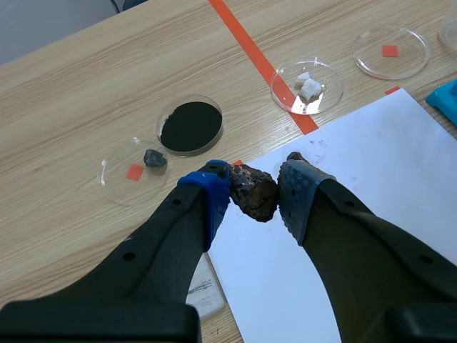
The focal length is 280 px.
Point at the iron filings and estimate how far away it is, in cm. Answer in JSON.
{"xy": [191, 126], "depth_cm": 37.1}
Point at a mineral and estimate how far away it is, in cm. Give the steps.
Pixel: (252, 186)
Opposite edges: (254, 168), (254, 219)
Size in pixels = 219 - 168 = 51 px
Physical size: about 2.7 cm
Distance = focal length * physical size / size in pixels = 280 * 2.7 / 51 = 14.8 cm
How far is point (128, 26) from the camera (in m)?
0.499
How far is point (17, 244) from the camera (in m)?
0.339
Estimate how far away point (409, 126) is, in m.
0.323
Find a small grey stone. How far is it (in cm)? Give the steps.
Pixel: (156, 158)
Opposite edges: (143, 158), (166, 158)
Size in pixels = 166 - 143 = 23 px
Physical size: about 2.6 cm
Distance = focal length * physical size / size in pixels = 280 * 2.6 / 23 = 31.7 cm
